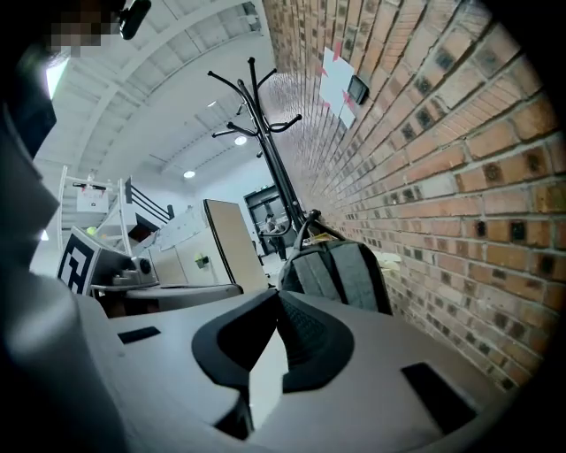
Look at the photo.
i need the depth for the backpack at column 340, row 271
About 27.5 cm.

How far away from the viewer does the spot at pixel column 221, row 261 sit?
About 158.7 cm.

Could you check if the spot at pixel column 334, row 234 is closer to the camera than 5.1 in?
No.

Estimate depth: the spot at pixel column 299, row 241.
About 29.2 cm.

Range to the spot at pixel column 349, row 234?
About 108.4 cm.

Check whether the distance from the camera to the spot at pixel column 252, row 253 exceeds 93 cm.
Yes.

